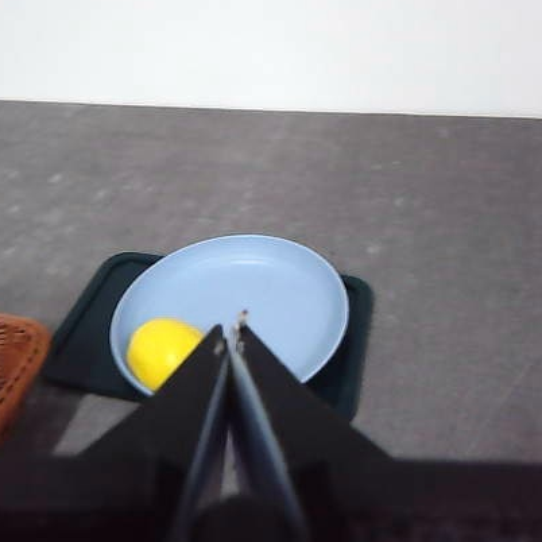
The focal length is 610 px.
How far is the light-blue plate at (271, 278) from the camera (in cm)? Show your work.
Real size ≈ 19.7 cm
Edges: (112, 321), (347, 301)
Apparent size = sqrt((347 - 112)^2 + (321 - 301)^2) = 236 px
Distance from the camera = focal length * real size / apparent size = 610 * 19.7 / 236 = 50.9 cm
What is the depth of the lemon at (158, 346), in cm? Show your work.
Real size ≈ 5.2 cm
Edges: (134, 373), (181, 321)
Apparent size = sqrt((181 - 134)^2 + (373 - 321)^2) = 70 px
Distance from the camera = focal length * real size / apparent size = 610 * 5.2 / 70 = 45.3 cm
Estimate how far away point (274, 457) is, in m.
0.082
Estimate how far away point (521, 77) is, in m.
0.733
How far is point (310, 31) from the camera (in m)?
0.769
